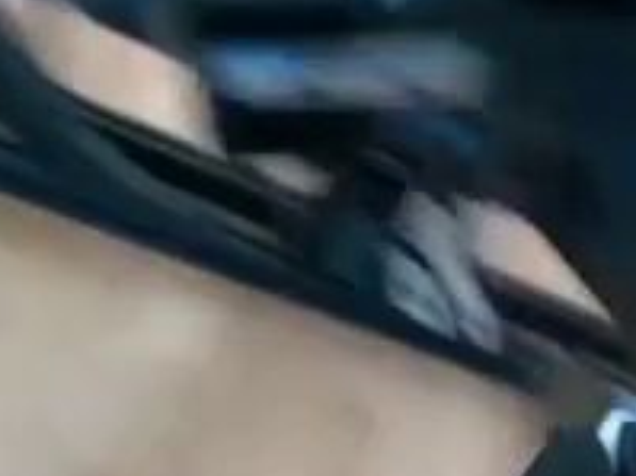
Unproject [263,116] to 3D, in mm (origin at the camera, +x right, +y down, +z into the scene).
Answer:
(-10, -25, 221)

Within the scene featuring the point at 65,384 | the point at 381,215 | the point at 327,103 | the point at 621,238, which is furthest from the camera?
the point at 381,215

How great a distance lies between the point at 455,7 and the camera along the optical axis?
19.5 centimetres

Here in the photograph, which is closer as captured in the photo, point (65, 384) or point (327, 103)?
point (327, 103)

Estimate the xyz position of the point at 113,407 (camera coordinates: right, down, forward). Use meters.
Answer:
(-0.082, 0.071, 0.442)

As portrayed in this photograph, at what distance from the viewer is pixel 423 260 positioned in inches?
21.68

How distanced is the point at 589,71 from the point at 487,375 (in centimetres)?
38.7

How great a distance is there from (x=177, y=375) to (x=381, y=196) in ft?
0.44

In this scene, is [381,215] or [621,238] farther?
[381,215]

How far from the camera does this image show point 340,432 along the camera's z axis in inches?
18.79

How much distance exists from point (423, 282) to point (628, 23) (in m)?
0.37

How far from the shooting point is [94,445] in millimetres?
423

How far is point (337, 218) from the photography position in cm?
53.1

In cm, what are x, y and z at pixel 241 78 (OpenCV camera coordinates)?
(-1.4, -3.2, 21.4)

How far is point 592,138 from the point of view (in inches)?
7.01

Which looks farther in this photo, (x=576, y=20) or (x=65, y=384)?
(x=65, y=384)

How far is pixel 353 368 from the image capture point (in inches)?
20.27

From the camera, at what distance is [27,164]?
519 mm

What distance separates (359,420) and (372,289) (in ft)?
0.26

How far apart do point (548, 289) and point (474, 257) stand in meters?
0.05

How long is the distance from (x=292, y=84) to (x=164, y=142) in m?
0.36

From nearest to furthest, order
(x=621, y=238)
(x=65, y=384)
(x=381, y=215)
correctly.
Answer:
(x=621, y=238), (x=65, y=384), (x=381, y=215)

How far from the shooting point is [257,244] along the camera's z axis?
0.54m
